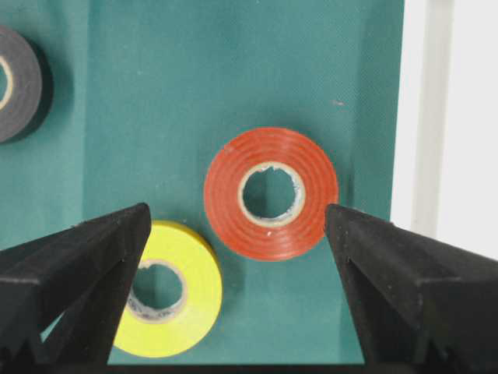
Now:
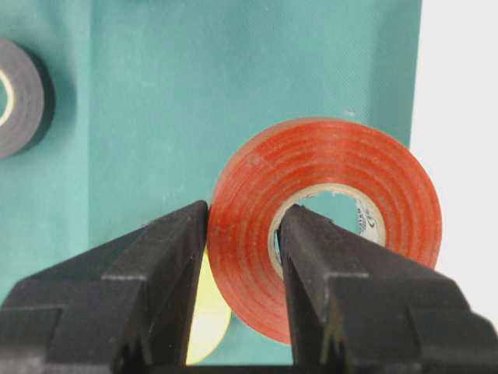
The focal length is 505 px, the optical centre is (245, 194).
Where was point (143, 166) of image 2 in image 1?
[138, 153]
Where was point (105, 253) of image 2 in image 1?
on the gripper
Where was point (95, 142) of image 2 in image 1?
[91, 129]
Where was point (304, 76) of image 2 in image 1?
[294, 67]
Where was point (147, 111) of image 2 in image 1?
[142, 99]
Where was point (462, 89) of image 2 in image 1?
[446, 80]
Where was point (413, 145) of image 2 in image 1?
[400, 134]
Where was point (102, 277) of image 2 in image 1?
on the gripper
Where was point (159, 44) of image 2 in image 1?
[155, 35]
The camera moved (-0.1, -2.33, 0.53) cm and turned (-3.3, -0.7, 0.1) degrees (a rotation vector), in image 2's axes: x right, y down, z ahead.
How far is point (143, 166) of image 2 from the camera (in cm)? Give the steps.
Same point in image 1: (138, 153)
Lens distortion: small
Corrected for the turn = (138, 153) rotated by (3.3, 0.7, -0.1) degrees = (144, 124)
Parallax in y = 124 - 166 = -42 px
Pixels from centre = 124 - 194 = -70 px
Depth = (focal length · move down - pixels from centre · move ahead) / parallax = (505 · (-2.33) - (-70) · 0.53) / (-42) = (-1176.65 - (-37.1)) / (-42) = -1139.55 / (-42) = 27.1 cm
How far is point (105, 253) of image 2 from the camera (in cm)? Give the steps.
Same point in image 1: it moves with the camera, so can't triangulate
Depth by eye ≈ 10.1 cm
